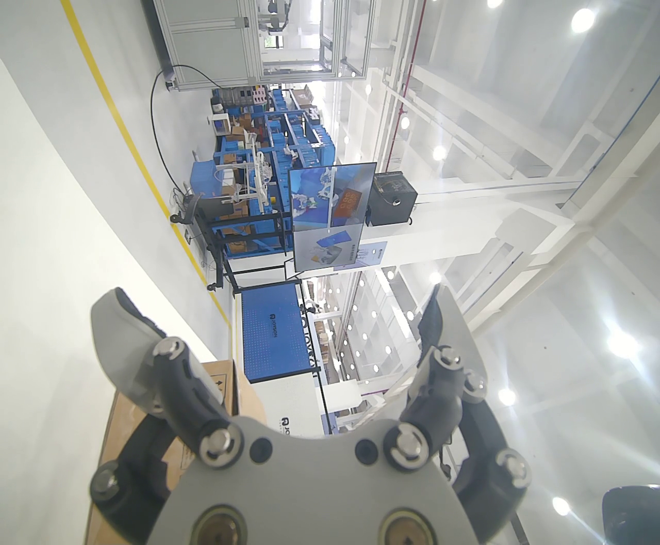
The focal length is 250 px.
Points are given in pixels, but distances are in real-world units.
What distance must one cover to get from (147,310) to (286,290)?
3572 millimetres

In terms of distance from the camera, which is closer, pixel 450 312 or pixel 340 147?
pixel 450 312

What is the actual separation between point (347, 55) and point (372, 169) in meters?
1.624

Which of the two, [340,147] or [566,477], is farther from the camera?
[340,147]

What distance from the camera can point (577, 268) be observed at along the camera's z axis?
388.6 centimetres

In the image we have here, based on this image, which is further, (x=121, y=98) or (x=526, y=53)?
(x=526, y=53)

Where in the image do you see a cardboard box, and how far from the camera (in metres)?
(129, 421), 0.299 metres

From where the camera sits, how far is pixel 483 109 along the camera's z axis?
403.8 cm

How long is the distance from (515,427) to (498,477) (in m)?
6.673

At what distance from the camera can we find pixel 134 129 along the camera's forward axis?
5.314 ft

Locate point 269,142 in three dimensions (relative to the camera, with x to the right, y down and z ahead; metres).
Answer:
(-0.785, -2.297, 4.163)

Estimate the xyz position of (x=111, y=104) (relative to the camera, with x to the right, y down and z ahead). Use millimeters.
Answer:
(-1223, -1032, 1373)

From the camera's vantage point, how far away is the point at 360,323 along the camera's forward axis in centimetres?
686.5

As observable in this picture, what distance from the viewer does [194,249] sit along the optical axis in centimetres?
247.9

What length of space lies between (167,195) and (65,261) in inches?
83.05

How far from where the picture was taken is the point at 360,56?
8.421 feet

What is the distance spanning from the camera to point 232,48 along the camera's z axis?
2190 mm

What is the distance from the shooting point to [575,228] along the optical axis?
380.1 cm
